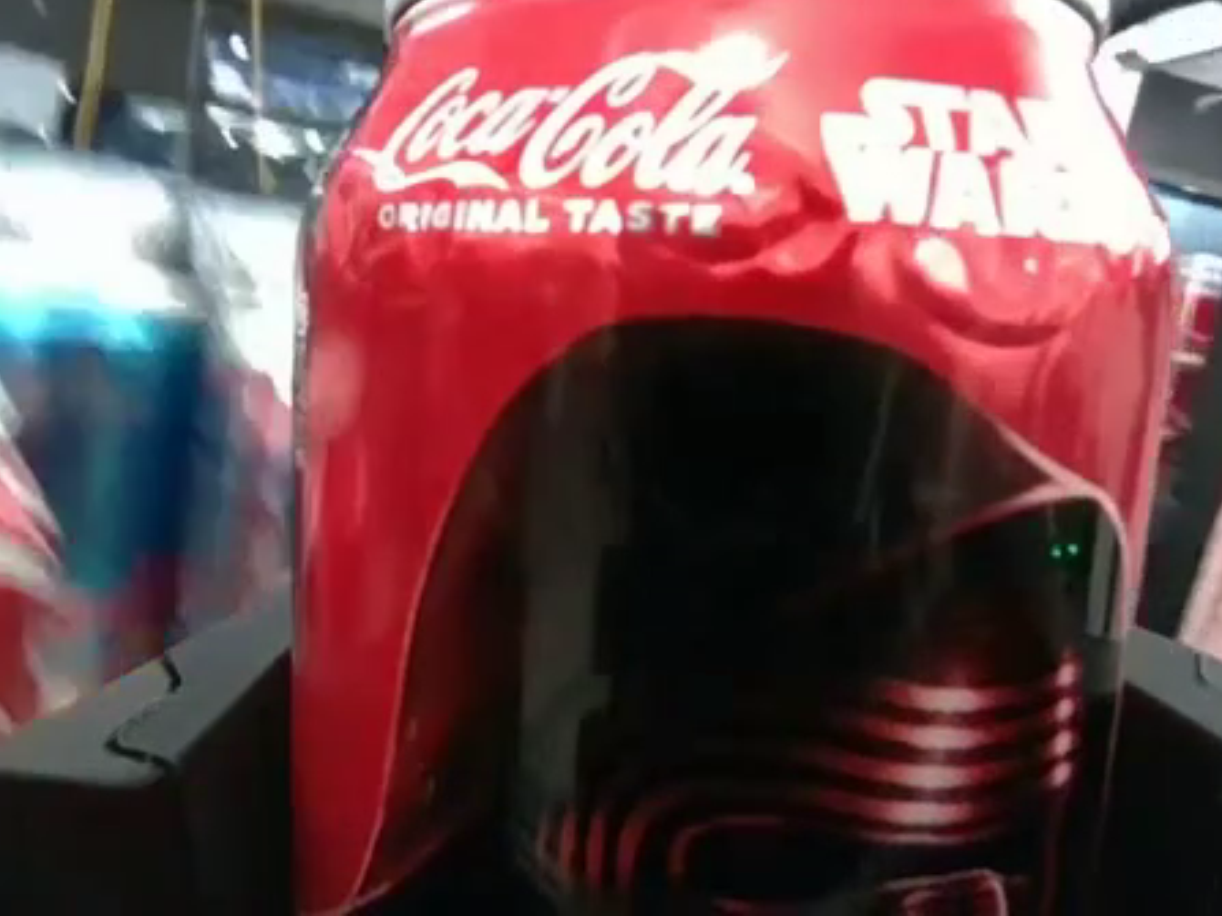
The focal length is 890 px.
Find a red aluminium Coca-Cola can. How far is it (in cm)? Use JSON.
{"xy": [742, 299], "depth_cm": 5.4}
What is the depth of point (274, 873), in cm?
6.9
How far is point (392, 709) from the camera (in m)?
0.061
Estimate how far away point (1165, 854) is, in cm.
6.3
